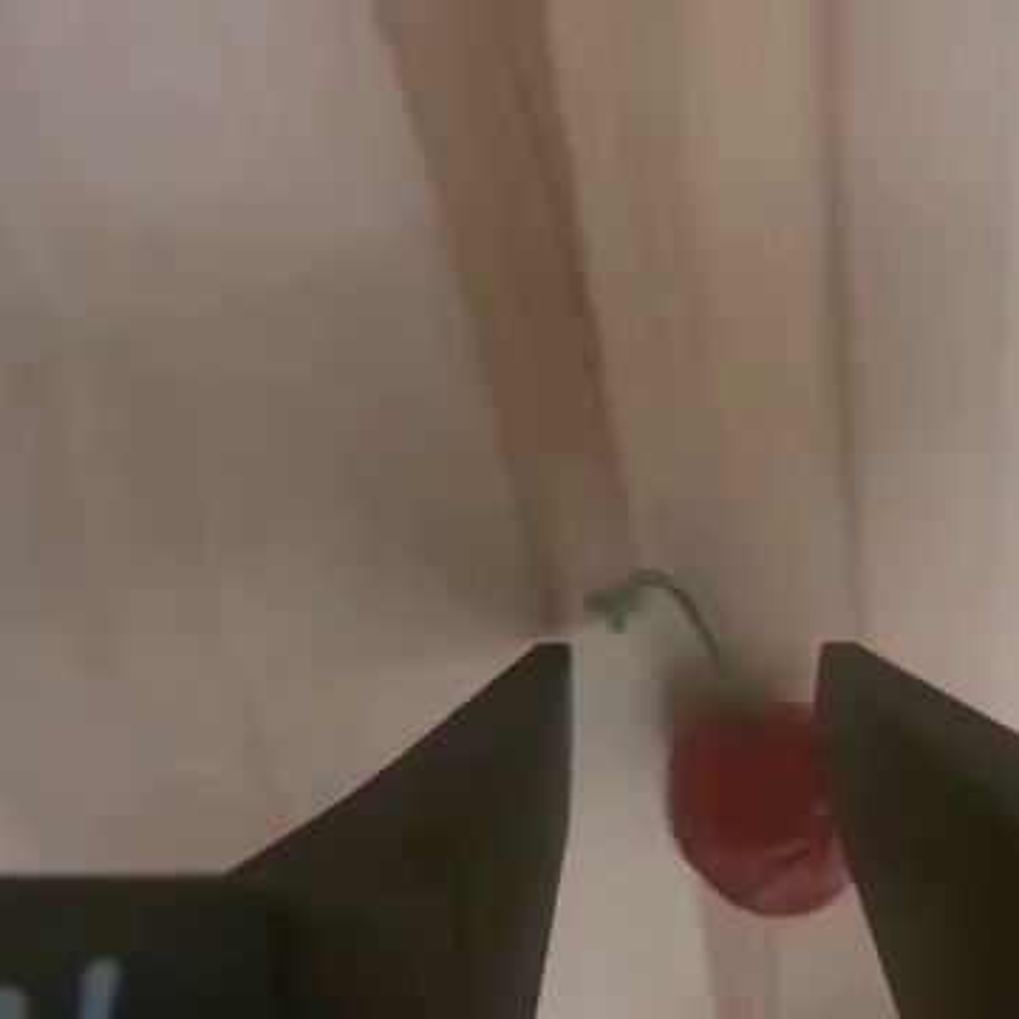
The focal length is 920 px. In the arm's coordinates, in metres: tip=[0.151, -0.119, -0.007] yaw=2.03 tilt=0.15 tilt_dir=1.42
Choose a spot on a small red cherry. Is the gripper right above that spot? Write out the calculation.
Small red cherry: at (751, 808)
Going straight down, the gripper lands at: (693, 624)
Offset right in the picture ≈ 0.005 m
Offset up in the picture ≈ -0.016 m
Picture right, in the arm's axes = (cos(yaw), sin(yaw)) = (cos(2.03), sin(2.03)) = (-0.443, 0.896)
Picture up, in the arm's axes = (-sin(yaw), cos(yaw)) = (-0.896, -0.443)
Move = offset right * picture right + offset up * picture up = 0.005 * (-0.443, 0.896) + (-0.016) * (-0.896, -0.443) = (0.012, 0.012) m
Goal = tip + move = (0.151, -0.119) + (0.012, 0.012) = (0.163, -0.107) m
Length of the move = sqrt(0.012^2 + 0.012^2) = 0.017 m
Lined up (within 0.02 m)? 0.017 < 0.02, so yes
